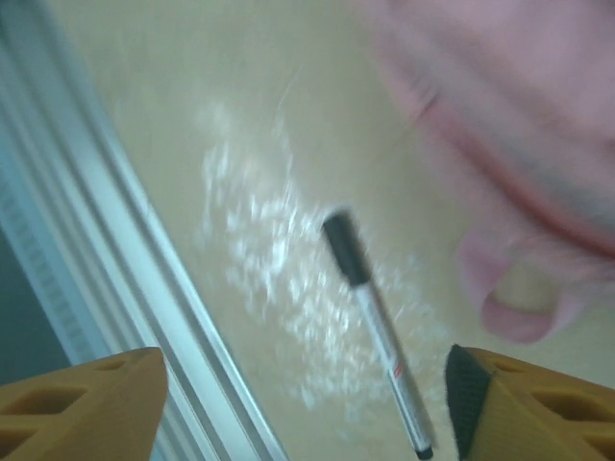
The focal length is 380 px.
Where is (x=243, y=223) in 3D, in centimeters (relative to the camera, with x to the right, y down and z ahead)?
(-3.7, -0.3, 22.8)

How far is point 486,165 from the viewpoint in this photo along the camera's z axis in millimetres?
185

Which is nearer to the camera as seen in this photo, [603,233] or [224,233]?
[603,233]

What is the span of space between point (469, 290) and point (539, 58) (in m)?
0.115

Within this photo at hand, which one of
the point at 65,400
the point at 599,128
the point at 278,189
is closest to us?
the point at 65,400

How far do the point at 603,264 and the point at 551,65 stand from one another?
95 mm

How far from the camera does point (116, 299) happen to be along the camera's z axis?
26.3 cm

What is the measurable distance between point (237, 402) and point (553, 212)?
8.31 inches

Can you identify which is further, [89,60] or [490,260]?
[89,60]

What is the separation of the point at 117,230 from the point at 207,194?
0.245 feet

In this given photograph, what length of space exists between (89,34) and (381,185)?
0.215m

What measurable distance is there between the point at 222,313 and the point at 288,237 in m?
0.068

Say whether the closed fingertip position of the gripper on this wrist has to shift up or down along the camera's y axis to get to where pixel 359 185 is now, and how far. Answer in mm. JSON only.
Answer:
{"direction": "up", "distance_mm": 57}

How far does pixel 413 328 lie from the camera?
0.204 metres

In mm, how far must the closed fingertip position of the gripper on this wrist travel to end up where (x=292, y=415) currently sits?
161

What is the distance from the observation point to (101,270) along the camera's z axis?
0.265m

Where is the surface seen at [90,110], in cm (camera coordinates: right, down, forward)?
(-14.4, -7.9, 25.2)

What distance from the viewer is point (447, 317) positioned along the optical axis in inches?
7.82

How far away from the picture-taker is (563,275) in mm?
180

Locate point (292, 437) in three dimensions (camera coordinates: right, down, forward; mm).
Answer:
(-8, 130, 234)

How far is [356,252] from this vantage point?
0.204 meters

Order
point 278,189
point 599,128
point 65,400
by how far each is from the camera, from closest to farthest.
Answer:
point 65,400 < point 599,128 < point 278,189

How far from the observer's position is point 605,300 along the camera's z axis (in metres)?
0.176

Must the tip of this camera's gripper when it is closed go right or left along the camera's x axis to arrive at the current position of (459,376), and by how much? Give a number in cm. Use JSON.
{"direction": "right", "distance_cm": 3.5}

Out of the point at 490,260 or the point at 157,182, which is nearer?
the point at 490,260

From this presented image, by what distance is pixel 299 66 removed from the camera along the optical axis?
20.7cm

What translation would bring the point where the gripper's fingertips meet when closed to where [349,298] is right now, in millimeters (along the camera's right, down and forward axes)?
(24, 6, 119)
